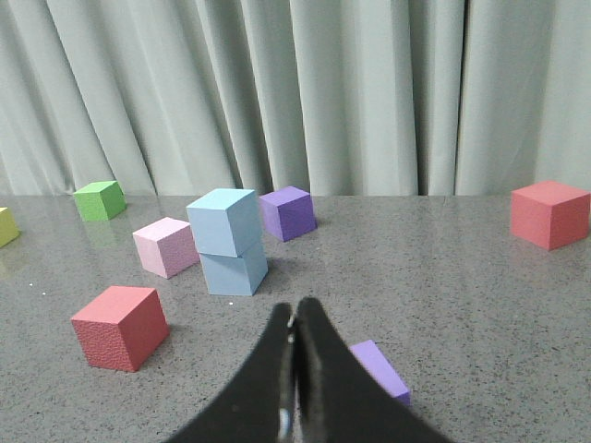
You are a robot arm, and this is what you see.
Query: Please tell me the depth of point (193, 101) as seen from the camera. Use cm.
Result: 85.9 centimetres
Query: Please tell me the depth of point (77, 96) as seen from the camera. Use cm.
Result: 96.1 centimetres
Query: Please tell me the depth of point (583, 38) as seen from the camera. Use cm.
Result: 62.3 centimetres
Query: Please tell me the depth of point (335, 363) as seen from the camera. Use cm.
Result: 8.3 centimetres
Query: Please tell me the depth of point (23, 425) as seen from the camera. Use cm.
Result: 41.6 centimetres
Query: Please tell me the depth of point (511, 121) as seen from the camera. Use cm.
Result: 70.0 centimetres
